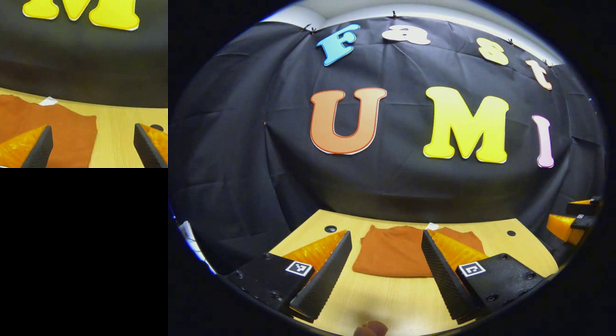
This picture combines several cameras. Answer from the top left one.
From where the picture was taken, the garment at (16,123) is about 52.2 cm away.
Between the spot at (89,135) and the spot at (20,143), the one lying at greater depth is the spot at (89,135).
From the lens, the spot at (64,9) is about 47.0 cm away.
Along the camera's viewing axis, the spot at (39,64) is 58.0 cm out.
